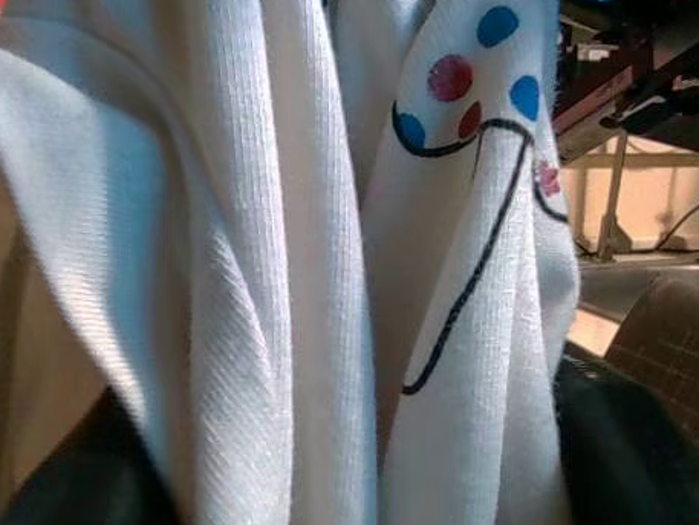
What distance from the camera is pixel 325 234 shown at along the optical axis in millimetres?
69

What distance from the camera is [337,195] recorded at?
0.230 ft

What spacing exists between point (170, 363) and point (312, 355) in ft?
0.051

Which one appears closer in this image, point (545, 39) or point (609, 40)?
point (545, 39)

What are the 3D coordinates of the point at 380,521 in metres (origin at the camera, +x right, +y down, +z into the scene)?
(0.003, 0.029, 0.069)

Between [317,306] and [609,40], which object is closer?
[317,306]

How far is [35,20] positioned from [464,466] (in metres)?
0.075

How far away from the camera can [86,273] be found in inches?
2.60

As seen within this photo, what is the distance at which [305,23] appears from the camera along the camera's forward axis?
2.86 inches

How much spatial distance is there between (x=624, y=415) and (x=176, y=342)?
5.0 cm

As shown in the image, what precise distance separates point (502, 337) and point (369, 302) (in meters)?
0.017

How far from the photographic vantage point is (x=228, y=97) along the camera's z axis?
0.226 ft

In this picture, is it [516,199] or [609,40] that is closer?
[516,199]

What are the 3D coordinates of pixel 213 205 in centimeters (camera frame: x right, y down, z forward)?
(-1.5, -0.6, 6.8)

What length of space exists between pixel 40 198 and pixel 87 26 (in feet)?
0.081

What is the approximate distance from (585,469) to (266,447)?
35 mm

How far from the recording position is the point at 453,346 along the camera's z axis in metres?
0.067

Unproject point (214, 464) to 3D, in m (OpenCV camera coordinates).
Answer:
(-0.013, 0.020, 0.060)

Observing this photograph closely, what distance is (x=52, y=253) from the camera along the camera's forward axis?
65 millimetres

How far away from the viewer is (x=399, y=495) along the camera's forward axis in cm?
6.8

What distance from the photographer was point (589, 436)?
0.228 feet
